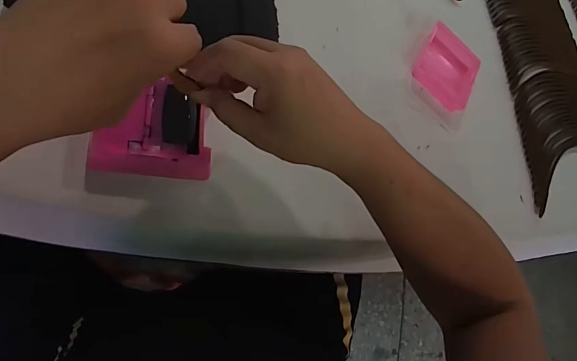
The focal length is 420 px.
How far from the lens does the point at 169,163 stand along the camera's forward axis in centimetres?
35.8

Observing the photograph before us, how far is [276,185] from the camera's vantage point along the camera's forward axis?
1.397 feet

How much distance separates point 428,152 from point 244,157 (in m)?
0.23

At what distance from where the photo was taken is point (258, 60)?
11.05 inches

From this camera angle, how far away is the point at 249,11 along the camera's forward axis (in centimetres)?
45.1

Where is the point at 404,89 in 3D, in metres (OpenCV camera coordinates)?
(0.149, -0.106, 0.510)

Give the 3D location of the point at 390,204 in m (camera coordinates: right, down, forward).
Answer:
(0.082, 0.021, 0.332)

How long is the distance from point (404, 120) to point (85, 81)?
40.6 centimetres

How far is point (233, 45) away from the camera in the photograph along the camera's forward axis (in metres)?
0.29

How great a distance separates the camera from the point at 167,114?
35.9 centimetres

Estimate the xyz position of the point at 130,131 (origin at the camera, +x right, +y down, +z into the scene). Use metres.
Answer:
(-0.135, -0.040, 0.343)

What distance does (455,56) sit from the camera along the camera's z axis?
1.796 ft

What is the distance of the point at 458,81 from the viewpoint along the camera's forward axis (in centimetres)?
54.4

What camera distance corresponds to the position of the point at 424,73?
0.52m
